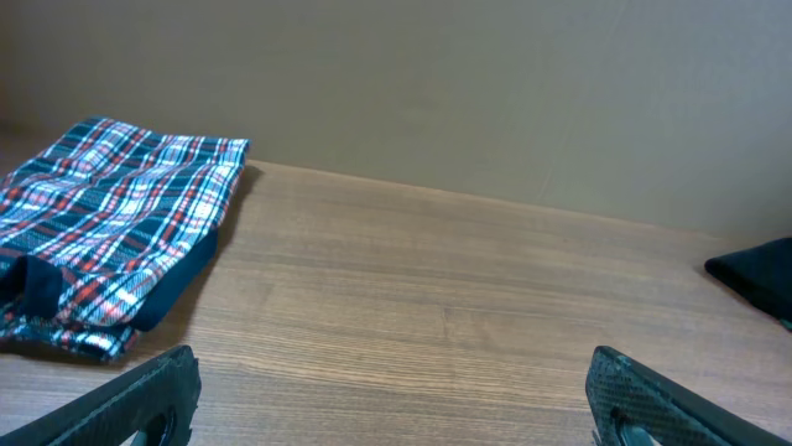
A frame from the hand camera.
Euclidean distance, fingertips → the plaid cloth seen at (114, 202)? approx. 42.1 cm
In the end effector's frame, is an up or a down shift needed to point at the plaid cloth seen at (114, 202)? down
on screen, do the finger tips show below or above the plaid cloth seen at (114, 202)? below
